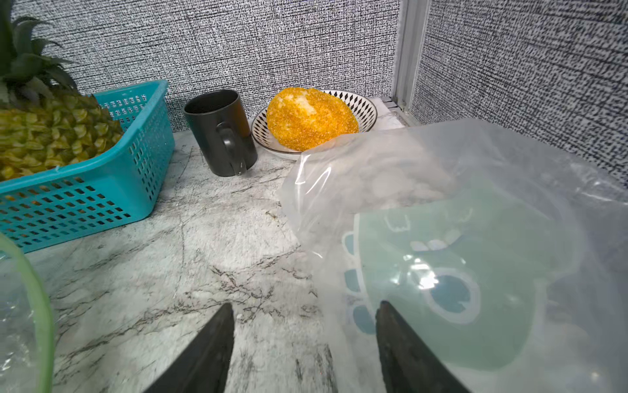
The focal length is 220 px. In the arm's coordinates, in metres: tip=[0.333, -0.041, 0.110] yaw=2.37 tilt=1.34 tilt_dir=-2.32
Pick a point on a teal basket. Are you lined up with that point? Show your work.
Teal basket: pixel (64, 203)
Where the gripper would land if it went straight down: (325, 379)
Gap right in the picture ≈ -0.277 m
Gap up in the picture ≈ 0.137 m
Picture right, in the arm's axes = (cos(yaw), sin(yaw)) = (cos(2.37), sin(2.37)) = (-0.717, 0.697)
Picture up, in the arm's axes = (-sin(yaw), cos(yaw)) = (-0.697, -0.717)
Move = gap right · picture right + gap up · picture up = -0.277 · (-0.717, 0.697) + 0.137 · (-0.697, -0.717) = (0.103, -0.291) m
Goal = tip + move = (0.333, -0.041) + (0.103, -0.291) = (0.436, -0.332) m
Distance to move = √(0.103² + (-0.291)²) = 0.309 m
Lined up (within 0.02 m)? 0.309 ≥ 0.02, so no
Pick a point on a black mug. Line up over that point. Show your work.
Black mug: pixel (225, 108)
Where the gripper would land if it went straight down: (325, 379)
Gap right in the picture ≈ -0.107 m
Gap up in the picture ≈ 0.246 m
Picture right, in the arm's axes = (cos(yaw), sin(yaw)) = (cos(2.37), sin(2.37)) = (-0.717, 0.697)
Picture up, in the arm's axes = (-sin(yaw), cos(yaw)) = (-0.697, -0.717)
Move = gap right · picture right + gap up · picture up = -0.107 · (-0.717, 0.697) + 0.246 · (-0.697, -0.717) = (-0.095, -0.251) m
Goal = tip + move = (0.333, -0.041) + (-0.095, -0.251) = (0.238, -0.292) m
Distance to move = √((-0.095)² + (-0.251)²) = 0.268 m
Lined up before moving (within 0.02 m)? 0.268 ≥ 0.02, so no
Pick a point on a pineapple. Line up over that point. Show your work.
Pineapple: pixel (57, 128)
Where the gripper would land if it went straight down: (325, 379)
Gap right in the picture ≈ -0.253 m
Gap up in the picture ≈ 0.168 m
Picture right, in the arm's axes = (cos(yaw), sin(yaw)) = (cos(2.37), sin(2.37)) = (-0.717, 0.697)
Picture up, in the arm's axes = (-sin(yaw), cos(yaw)) = (-0.697, -0.717)
Move = gap right · picture right + gap up · picture up = -0.253 · (-0.717, 0.697) + 0.168 · (-0.697, -0.717) = (0.064, -0.297) m
Goal = tip + move = (0.333, -0.041) + (0.064, -0.297) = (0.397, -0.338) m
Distance to move = √(0.064² + (-0.297)²) = 0.304 m
Lined up before moving (within 0.02 m)? 0.304 ≥ 0.02, so no
